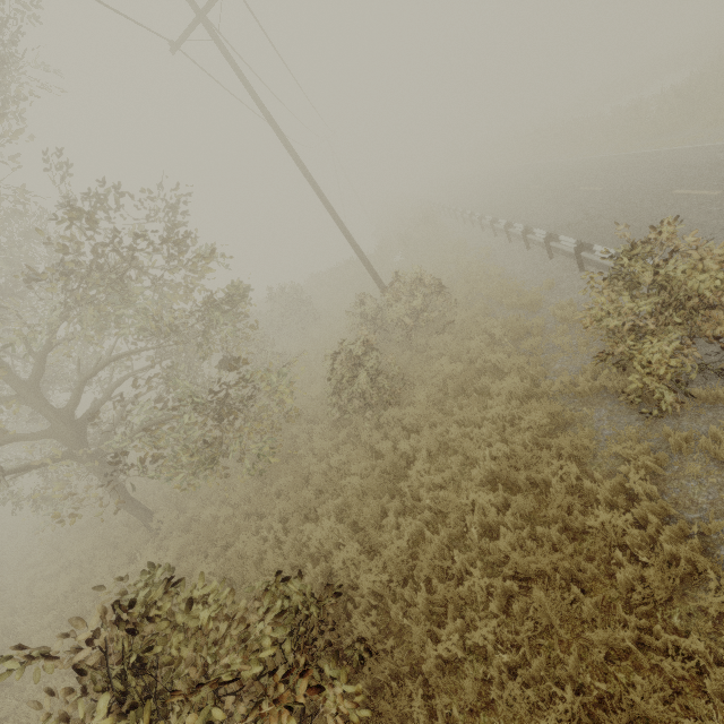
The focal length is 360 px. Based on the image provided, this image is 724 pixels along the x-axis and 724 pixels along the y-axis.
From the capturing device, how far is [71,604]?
396 inches

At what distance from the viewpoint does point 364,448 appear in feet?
29.6

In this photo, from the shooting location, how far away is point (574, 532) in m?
5.51

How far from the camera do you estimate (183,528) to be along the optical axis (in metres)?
10.7

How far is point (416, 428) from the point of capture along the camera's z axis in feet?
30.2

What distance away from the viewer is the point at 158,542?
1043 centimetres

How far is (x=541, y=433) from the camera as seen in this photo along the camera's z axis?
7.24 metres

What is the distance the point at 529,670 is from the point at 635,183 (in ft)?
56.5

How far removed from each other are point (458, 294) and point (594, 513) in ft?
31.7

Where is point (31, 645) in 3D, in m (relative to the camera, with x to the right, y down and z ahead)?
(-7.91, 6.78, 8.66)

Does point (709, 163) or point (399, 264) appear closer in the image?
point (709, 163)

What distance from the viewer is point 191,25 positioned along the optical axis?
36.5ft

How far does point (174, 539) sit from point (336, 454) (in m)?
5.23

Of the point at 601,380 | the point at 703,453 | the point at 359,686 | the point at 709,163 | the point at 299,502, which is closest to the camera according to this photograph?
the point at 359,686

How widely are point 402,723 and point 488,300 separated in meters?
11.5

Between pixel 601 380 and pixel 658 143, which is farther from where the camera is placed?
pixel 658 143

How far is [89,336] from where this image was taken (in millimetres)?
7906

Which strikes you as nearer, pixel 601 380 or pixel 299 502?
pixel 601 380

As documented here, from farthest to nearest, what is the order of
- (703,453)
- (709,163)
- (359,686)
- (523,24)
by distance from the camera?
(523,24)
(709,163)
(703,453)
(359,686)
